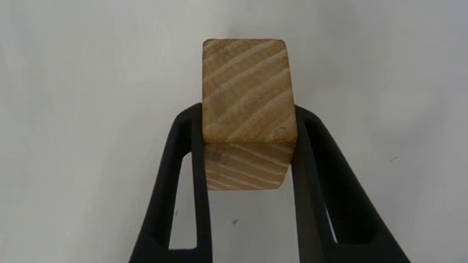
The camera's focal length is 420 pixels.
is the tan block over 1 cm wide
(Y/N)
Y
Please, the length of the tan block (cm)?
4.8 cm
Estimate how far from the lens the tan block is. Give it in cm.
11.7 cm
